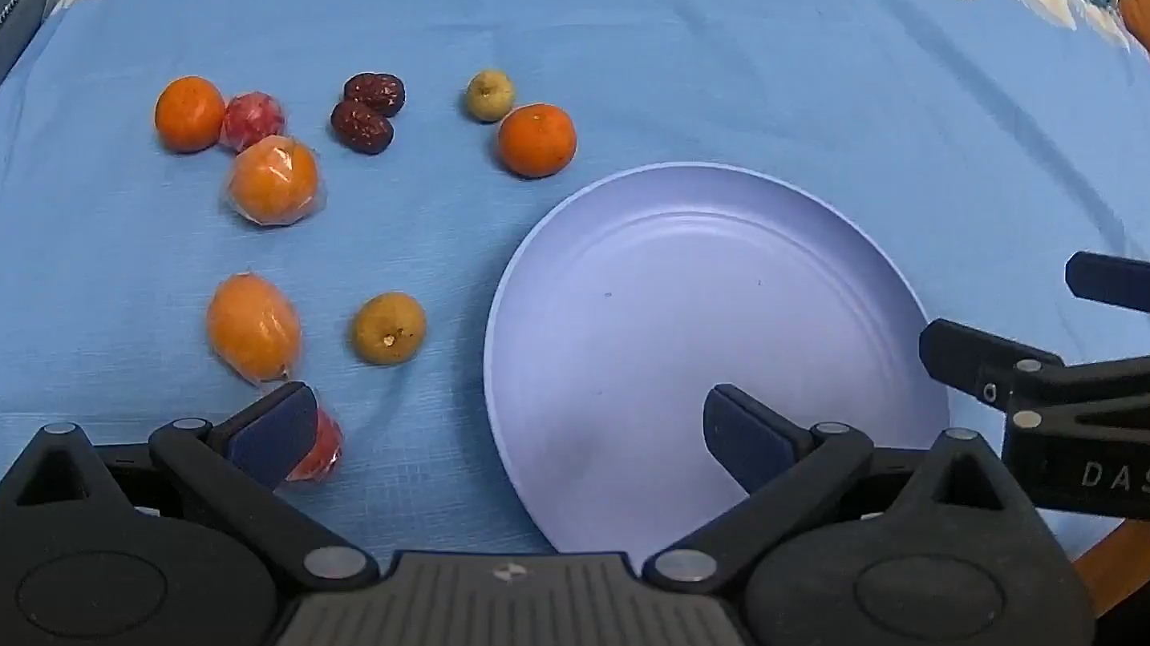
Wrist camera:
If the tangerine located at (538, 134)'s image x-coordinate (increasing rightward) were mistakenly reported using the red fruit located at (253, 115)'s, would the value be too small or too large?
too small
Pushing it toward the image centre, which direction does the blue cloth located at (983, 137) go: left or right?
left
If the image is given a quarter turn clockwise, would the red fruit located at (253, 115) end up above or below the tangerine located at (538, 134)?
above
